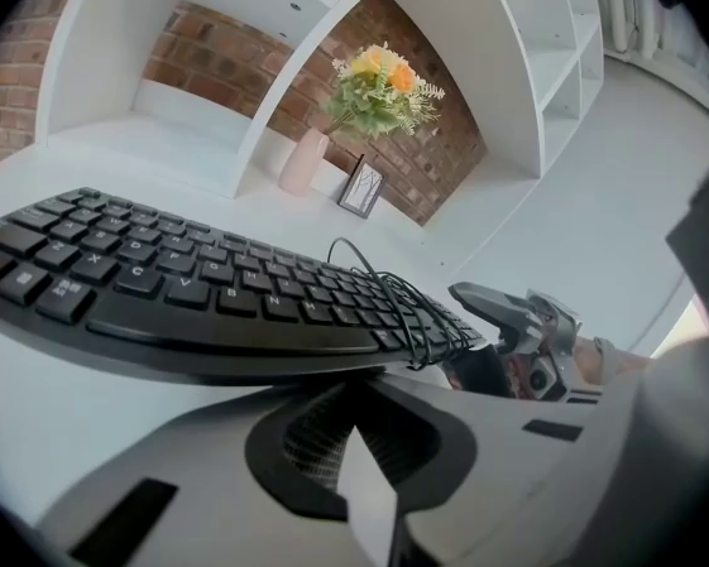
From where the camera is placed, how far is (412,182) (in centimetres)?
65.3

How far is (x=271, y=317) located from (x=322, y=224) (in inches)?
10.33

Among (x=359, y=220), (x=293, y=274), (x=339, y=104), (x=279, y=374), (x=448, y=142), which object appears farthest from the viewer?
(x=448, y=142)

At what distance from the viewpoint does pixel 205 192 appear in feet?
0.55

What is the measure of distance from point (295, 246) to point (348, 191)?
1.056ft

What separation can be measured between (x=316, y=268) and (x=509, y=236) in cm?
68.0

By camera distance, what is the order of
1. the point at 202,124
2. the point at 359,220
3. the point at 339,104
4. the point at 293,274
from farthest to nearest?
the point at 359,220
the point at 202,124
the point at 339,104
the point at 293,274

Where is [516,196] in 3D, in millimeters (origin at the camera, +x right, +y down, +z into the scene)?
(551, -289, 497)

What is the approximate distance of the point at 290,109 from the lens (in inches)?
13.24

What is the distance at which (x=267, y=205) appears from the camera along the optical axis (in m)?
0.24

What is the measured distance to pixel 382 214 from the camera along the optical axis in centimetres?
59.0

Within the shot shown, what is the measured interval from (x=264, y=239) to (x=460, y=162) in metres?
0.85

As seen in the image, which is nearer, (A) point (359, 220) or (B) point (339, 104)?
(B) point (339, 104)

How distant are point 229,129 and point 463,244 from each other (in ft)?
2.47

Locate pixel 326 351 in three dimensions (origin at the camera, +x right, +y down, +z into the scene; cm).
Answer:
(-1.2, 3.1, 8.3)

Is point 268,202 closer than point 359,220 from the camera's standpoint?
Yes

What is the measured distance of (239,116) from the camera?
25.9 centimetres

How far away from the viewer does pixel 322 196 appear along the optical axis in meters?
0.44

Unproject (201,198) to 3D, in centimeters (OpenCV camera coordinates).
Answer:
(-16.2, -8.8, 15.8)

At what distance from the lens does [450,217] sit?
2.186 ft

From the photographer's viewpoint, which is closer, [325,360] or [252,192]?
[325,360]

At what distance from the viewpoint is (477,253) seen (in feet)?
1.95

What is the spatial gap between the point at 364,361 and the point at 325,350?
23 mm
